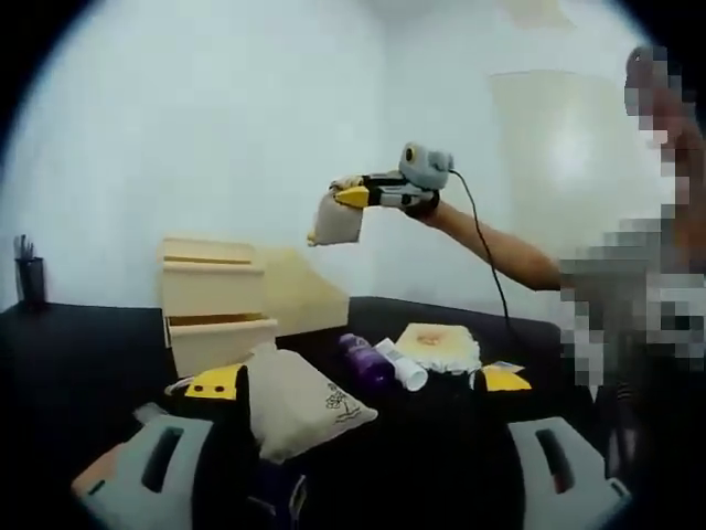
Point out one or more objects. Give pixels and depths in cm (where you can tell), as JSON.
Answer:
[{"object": "purple bottle", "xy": [363, 366], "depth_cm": 23.3}, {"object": "dark pen cup", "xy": [27, 283]}, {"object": "cloth bag", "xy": [296, 403], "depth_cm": 12.7}, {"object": "black table", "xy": [77, 366]}, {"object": "white tube", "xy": [400, 371], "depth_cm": 23.1}]

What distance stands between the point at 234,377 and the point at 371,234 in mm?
812

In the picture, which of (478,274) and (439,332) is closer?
(439,332)

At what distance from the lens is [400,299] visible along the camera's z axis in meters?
0.847

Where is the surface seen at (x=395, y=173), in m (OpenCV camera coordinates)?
(0.065, -0.157, 0.377)

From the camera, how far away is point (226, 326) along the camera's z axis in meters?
0.211

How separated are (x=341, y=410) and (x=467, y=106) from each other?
0.941m

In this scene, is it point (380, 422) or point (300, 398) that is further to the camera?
point (380, 422)

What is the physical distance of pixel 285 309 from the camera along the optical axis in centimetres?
36.4

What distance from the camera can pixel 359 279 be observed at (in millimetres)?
854

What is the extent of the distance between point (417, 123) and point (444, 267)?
0.573 meters

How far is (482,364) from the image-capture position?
27.6 centimetres

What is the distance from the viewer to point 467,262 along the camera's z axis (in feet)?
2.256

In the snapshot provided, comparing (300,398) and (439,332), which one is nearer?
(300,398)

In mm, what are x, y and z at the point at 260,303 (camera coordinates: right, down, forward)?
(-119, 46, 269)

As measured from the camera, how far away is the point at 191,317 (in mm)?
205

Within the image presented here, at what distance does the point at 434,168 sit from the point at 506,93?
651 millimetres

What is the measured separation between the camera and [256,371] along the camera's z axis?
14.9 centimetres
